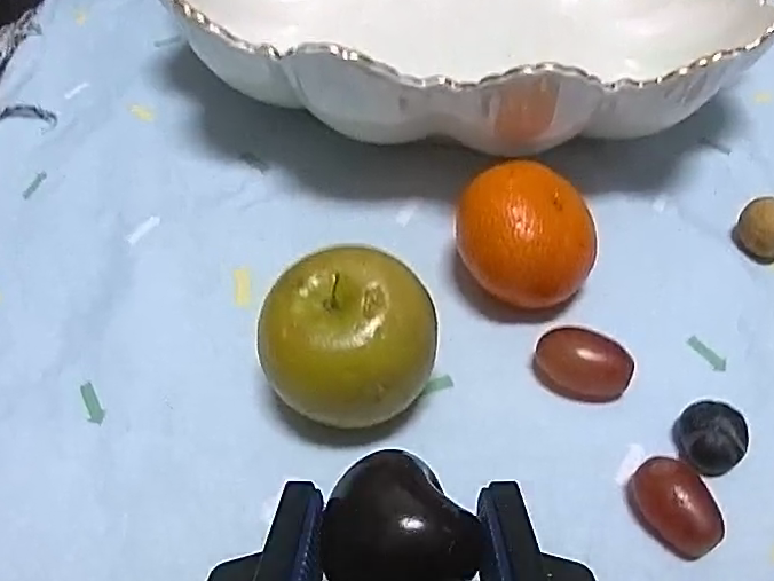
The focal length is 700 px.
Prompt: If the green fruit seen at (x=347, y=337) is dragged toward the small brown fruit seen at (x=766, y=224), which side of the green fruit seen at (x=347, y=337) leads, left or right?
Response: right

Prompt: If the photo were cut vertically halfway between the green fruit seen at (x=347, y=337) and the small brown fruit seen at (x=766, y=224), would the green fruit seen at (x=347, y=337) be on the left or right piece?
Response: left

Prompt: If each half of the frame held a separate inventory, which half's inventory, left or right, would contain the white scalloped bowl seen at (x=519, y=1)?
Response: right

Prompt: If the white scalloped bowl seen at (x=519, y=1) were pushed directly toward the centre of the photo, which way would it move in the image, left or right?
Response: left

